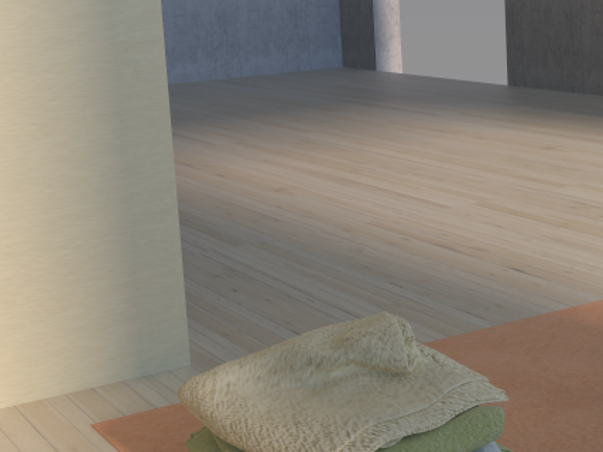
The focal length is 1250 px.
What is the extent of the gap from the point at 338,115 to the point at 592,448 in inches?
164

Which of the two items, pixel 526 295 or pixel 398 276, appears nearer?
pixel 526 295

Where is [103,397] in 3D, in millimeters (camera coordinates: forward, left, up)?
(2292, 346, -302)

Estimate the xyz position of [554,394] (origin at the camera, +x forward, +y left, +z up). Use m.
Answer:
(2.11, -0.43, -0.29)

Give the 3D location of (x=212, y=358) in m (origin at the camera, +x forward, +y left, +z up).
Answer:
(2.46, 0.17, -0.25)

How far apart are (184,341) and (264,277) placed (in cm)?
64

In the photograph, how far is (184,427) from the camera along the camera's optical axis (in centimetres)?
211

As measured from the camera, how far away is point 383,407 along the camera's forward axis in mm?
1656

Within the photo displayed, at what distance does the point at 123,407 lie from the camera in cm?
223

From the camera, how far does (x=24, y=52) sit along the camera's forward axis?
219 cm

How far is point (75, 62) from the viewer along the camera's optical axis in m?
2.23

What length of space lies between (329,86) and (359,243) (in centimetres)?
398

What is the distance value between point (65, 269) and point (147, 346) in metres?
0.22

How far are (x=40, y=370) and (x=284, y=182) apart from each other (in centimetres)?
205

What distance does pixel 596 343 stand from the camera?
2.35 metres

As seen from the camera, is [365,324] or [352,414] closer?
[352,414]

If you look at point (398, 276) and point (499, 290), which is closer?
point (499, 290)

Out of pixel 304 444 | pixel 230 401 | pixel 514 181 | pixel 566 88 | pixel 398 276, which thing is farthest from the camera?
pixel 566 88

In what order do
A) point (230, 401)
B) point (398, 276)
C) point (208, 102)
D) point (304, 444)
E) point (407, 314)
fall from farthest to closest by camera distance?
point (208, 102), point (398, 276), point (407, 314), point (230, 401), point (304, 444)

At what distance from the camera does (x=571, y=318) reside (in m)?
2.52

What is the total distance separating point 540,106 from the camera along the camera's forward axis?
5804 mm

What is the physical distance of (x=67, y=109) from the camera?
2.24 metres

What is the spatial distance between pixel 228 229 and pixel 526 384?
157cm
